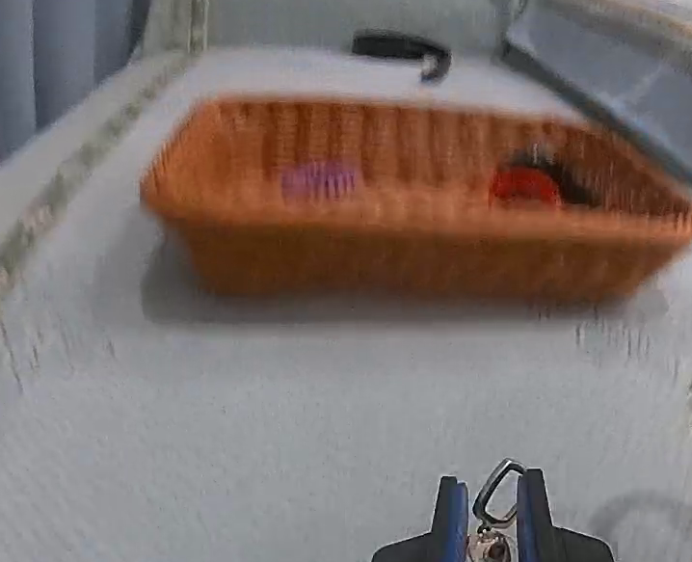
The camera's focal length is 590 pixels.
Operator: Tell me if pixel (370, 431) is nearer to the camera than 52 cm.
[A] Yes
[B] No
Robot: [A] Yes
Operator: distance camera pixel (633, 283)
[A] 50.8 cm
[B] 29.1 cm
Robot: [B] 29.1 cm
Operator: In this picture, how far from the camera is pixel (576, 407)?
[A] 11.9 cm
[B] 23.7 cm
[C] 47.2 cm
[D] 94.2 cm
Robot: [B] 23.7 cm
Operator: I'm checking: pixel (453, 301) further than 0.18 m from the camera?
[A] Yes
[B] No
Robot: [A] Yes
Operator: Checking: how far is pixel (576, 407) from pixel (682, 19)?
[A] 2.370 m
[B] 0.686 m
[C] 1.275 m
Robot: [B] 0.686 m
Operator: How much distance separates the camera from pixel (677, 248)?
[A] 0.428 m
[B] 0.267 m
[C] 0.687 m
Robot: [B] 0.267 m
